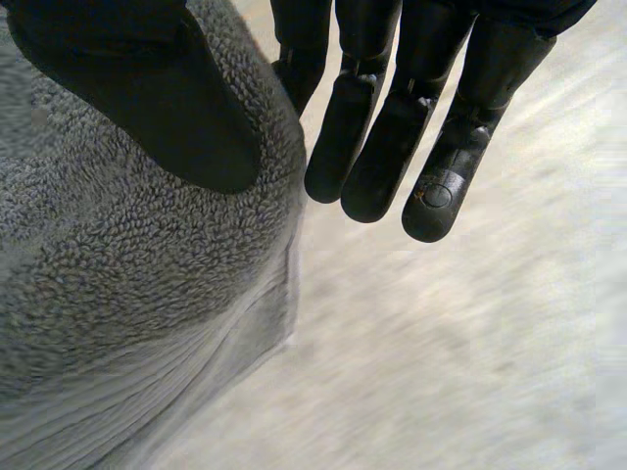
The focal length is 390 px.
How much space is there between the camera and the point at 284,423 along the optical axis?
20.05 inches

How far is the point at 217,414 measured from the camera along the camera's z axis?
491mm

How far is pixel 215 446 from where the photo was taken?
1.558 feet

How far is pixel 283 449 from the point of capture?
49.7 cm

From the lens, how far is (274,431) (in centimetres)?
50.2

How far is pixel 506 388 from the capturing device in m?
0.628

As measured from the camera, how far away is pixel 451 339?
639 millimetres

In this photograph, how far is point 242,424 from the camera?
48.9cm
